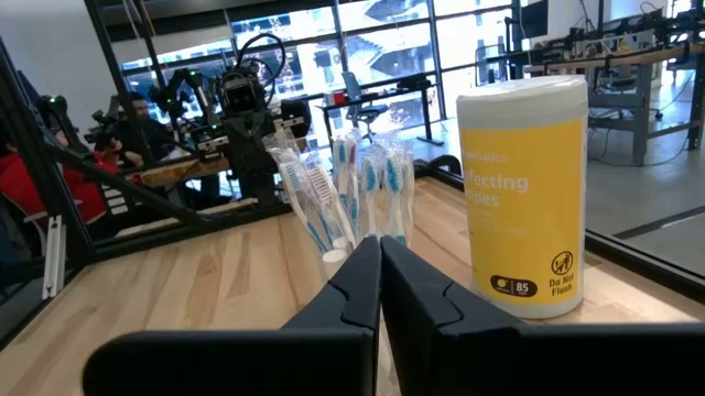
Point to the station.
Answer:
[351, 198]

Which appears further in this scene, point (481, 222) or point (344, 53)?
point (344, 53)

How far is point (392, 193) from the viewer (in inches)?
11.44

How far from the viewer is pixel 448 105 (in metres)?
4.931

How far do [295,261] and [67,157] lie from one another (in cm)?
45.6

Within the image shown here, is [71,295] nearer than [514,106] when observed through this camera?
No

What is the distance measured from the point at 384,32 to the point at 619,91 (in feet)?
8.963

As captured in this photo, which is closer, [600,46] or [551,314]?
[551,314]

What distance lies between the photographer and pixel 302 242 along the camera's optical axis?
596 mm

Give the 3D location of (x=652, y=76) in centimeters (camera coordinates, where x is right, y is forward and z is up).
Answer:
(223.9, 263.1, 87.9)

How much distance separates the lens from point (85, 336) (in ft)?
1.462

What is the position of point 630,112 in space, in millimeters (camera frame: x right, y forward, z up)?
(2300, 2916, 676)

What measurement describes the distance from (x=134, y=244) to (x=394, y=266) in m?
0.753

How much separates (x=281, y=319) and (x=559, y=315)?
0.286 m

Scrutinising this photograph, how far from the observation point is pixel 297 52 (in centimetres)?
443.9

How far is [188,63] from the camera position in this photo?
4006mm

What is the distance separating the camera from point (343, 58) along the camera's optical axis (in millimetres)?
4563

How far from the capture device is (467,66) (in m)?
4.870
